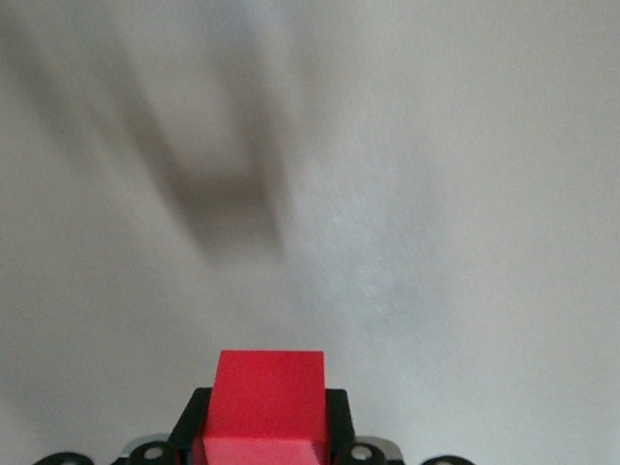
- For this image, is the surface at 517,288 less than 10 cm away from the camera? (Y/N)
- N
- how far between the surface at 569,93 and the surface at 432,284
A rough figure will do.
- 9 cm
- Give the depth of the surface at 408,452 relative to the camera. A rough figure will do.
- 26 cm
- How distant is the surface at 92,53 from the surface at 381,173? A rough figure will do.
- 11 cm
